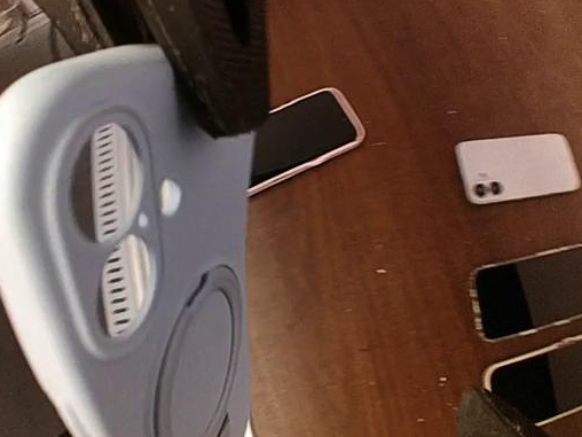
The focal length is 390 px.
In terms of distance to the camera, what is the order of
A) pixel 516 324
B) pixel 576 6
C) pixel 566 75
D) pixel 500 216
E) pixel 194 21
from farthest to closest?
pixel 576 6
pixel 566 75
pixel 500 216
pixel 516 324
pixel 194 21

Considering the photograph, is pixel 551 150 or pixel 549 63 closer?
pixel 551 150

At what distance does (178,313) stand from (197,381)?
0.021 m

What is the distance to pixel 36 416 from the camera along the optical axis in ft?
1.139

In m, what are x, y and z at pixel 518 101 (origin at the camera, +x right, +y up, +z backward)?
(0.269, 0.137, -0.391)

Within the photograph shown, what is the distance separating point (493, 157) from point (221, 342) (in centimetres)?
37.4

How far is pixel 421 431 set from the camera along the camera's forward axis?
31.4cm

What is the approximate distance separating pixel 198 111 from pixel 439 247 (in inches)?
13.31

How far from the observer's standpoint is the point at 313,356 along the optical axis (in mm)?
345

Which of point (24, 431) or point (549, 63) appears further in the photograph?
point (549, 63)

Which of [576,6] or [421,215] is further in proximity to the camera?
[576,6]

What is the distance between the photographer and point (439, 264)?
1.164 ft

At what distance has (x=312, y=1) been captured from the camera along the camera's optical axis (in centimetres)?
45.7

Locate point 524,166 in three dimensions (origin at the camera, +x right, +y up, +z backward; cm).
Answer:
(25.0, 5.5, -36.3)

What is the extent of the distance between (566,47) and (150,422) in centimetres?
59.7

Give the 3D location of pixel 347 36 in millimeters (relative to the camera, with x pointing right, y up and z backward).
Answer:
(69, 222, -436)

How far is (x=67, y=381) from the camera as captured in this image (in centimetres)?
4.6

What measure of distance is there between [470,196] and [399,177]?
7.6cm

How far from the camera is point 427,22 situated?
43.2 cm

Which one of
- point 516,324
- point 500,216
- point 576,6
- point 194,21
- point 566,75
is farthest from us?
point 576,6

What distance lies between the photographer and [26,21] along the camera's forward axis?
52.2 cm

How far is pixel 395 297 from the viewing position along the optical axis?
35.2cm

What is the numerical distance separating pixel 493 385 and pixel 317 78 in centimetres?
37.2
